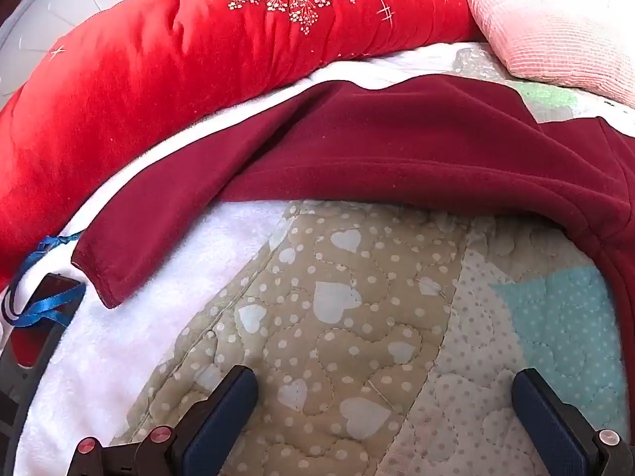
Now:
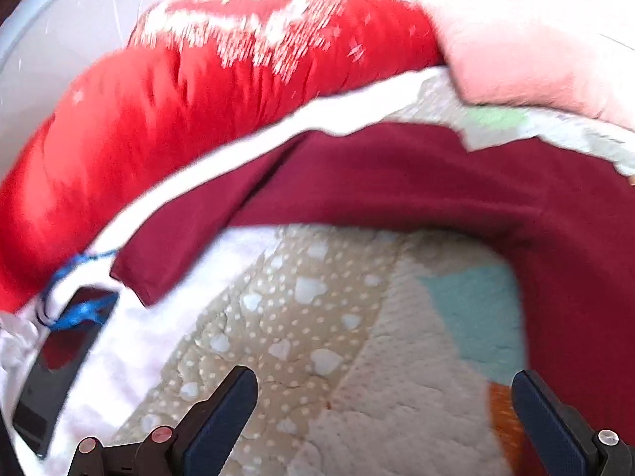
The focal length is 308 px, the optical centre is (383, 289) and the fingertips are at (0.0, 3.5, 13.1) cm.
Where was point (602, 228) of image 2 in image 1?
out of view
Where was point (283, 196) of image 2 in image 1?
[297, 160]
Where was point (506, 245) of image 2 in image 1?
[593, 244]
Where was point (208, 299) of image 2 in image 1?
[192, 303]
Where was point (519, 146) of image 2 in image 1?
[580, 126]
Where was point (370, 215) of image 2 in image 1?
[418, 188]
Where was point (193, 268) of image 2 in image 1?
[172, 255]
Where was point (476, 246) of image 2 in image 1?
[558, 242]
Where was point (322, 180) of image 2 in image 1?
[351, 141]
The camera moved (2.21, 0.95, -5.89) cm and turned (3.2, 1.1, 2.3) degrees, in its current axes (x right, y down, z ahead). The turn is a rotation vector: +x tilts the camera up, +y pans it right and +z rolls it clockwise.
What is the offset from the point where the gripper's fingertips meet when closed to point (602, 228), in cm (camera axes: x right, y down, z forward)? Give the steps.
Same point in image 1: out of view, so can't triangulate
Depth by eye: about 19.7 cm
Right of the camera: about 17.4 cm
Down from the camera: about -4.8 cm
Offset = (right, down, depth) - fingertips = (17.4, -4.8, 19.7) - (0.0, 3.5, 13.1) = (17.4, -8.3, 6.6) cm
If I closed now, would that point be between the fingertips? no
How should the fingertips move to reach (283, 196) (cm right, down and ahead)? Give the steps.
Same point in image 1: (297, 160)
Lens distortion: too large to triangulate
Depth by eye: about 22.0 cm
Right of the camera: about -7.7 cm
Down from the camera: about -7.2 cm
Offset = (right, down, depth) - fingertips = (-7.7, -7.2, 22.0) - (0.0, 3.5, 13.1) = (-7.7, -10.7, 8.9) cm
If I closed now, would that point be between the fingertips? no
